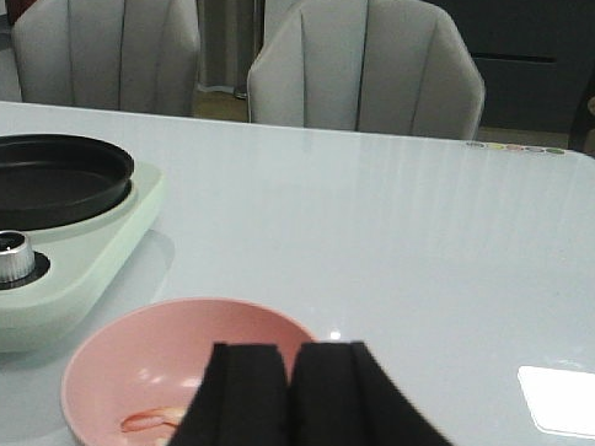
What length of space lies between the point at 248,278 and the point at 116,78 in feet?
4.298

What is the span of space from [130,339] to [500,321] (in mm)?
289

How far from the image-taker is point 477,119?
1.221 meters

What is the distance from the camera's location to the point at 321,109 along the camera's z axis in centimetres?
133.4

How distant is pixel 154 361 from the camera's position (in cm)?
35.0

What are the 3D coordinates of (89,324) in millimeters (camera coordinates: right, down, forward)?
(-148, 73, 428)

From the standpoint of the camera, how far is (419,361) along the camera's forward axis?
1.392 ft

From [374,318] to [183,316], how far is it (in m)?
0.169

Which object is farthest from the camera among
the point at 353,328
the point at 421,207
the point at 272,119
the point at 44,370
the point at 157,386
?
the point at 272,119

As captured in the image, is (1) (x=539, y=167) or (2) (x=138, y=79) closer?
(1) (x=539, y=167)

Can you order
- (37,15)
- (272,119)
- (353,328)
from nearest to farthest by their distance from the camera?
1. (353,328)
2. (272,119)
3. (37,15)

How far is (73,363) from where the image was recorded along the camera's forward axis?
0.987 ft

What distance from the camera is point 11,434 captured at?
334 mm

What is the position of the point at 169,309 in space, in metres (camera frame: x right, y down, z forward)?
(-0.076, 0.051, 0.354)

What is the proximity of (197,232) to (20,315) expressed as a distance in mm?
241

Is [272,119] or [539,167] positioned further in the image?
[272,119]

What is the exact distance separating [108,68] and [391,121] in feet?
2.639

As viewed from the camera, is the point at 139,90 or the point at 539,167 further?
the point at 139,90

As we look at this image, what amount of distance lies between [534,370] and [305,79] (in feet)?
3.234

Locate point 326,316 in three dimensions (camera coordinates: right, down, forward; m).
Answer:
(0.022, 0.072, 0.466)

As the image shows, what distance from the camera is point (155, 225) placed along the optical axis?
581 millimetres

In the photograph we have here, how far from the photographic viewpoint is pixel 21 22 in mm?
1513

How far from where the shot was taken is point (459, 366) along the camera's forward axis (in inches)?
16.62
